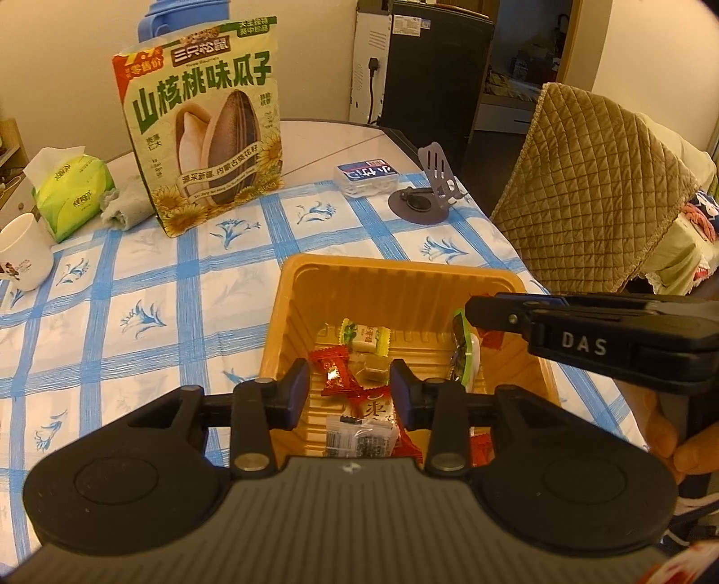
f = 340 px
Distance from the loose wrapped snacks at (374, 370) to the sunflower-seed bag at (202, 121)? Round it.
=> Just about 0.32m.
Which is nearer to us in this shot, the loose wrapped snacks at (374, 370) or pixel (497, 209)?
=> The loose wrapped snacks at (374, 370), by the look of it.
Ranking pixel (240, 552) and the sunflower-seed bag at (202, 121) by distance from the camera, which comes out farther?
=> The more distant is the sunflower-seed bag at (202, 121).
